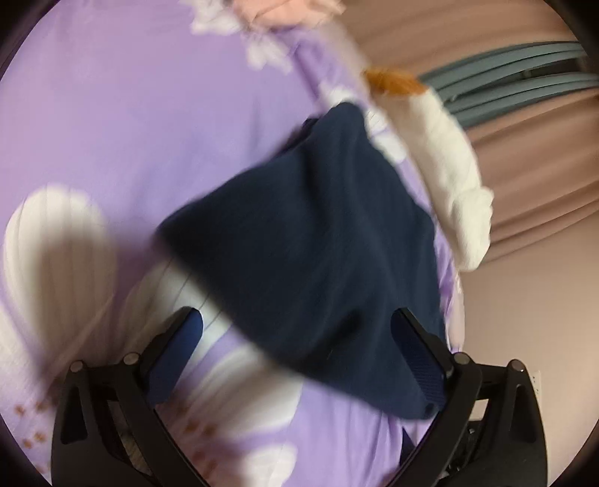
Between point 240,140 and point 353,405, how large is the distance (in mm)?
244

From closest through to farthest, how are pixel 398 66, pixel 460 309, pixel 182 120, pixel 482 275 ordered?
1. pixel 182 120
2. pixel 460 309
3. pixel 398 66
4. pixel 482 275

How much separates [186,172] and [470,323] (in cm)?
147.9

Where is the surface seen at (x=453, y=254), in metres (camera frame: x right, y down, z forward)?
(0.404, 0.025, 0.510)

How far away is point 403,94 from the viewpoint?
1.292 feet

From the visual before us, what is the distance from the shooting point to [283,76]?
27.2 cm

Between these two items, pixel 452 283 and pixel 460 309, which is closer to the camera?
pixel 452 283

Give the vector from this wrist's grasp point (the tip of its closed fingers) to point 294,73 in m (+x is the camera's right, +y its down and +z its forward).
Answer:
(-0.008, -0.327, 0.182)

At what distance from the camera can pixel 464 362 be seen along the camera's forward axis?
62mm

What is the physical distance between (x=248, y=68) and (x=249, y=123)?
10.2 centimetres

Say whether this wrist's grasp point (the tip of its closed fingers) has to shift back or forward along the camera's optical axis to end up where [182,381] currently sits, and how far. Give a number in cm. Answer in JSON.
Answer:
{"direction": "back", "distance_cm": 4.1}

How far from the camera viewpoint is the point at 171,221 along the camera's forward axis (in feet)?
0.34

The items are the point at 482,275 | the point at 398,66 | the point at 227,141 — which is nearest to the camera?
the point at 227,141

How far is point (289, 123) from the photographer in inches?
9.32

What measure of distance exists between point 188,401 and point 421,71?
1.30m

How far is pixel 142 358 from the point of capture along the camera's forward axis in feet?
0.21

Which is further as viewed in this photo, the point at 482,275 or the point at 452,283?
the point at 482,275

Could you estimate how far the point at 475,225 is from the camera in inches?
18.32

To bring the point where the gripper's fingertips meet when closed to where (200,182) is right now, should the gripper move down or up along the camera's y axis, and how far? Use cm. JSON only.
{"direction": "up", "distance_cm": 7.3}

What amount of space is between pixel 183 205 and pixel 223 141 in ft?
0.22

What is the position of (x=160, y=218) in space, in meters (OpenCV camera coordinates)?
(-0.073, -0.014, 0.103)

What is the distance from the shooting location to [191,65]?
14.2cm

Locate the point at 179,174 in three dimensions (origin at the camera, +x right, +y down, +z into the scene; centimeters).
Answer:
(-7.1, -4.2, 11.9)

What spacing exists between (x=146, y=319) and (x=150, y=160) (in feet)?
0.28

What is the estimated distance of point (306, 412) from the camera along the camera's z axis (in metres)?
0.13

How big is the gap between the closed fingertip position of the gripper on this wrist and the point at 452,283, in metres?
0.52
